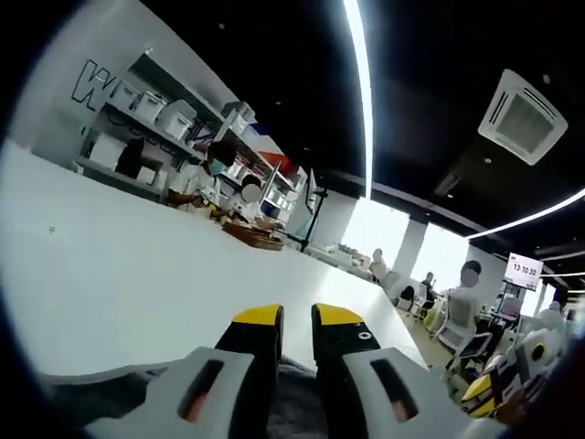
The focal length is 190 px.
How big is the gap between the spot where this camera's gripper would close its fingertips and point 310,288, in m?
0.526

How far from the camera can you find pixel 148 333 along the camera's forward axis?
12.8 cm

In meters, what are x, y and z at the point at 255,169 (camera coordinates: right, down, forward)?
(-0.787, -0.966, 3.639)

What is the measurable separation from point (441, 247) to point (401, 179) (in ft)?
9.113

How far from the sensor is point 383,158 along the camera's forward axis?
343.5 cm

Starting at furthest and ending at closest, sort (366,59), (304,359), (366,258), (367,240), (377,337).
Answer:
(367,240) → (366,258) → (366,59) → (377,337) → (304,359)

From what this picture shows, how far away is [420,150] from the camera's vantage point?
8.549ft

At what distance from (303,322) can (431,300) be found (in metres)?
4.763

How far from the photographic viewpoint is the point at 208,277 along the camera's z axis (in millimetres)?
355

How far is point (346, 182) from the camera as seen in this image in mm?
5338

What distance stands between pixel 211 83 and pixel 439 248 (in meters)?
6.775

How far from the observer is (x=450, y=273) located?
4.277 meters

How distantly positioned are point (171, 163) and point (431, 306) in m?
5.806

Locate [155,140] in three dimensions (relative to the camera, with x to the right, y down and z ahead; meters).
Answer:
(-1.790, -1.007, 1.841)

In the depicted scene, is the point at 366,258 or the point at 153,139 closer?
the point at 153,139

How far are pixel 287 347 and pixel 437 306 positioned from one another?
14.870 ft

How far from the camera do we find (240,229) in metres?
1.006

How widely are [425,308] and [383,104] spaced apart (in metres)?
4.325

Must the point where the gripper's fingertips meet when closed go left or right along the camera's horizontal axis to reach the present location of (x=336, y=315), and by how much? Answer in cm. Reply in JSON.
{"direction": "right", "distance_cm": 2.3}

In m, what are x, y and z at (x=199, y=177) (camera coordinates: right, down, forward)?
(-0.715, -0.307, 1.292)

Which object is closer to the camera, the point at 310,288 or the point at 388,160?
the point at 310,288

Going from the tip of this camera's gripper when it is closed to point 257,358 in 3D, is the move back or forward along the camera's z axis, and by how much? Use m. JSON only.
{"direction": "back", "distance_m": 0.062}

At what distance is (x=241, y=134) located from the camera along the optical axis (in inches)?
96.25

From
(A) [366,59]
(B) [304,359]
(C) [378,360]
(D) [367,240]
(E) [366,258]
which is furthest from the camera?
(D) [367,240]

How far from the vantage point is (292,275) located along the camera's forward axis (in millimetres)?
706

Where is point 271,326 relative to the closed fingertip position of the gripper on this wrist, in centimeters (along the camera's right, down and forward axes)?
(-1.0, 0.3, -3.9)

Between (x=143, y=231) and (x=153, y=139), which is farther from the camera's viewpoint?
(x=153, y=139)
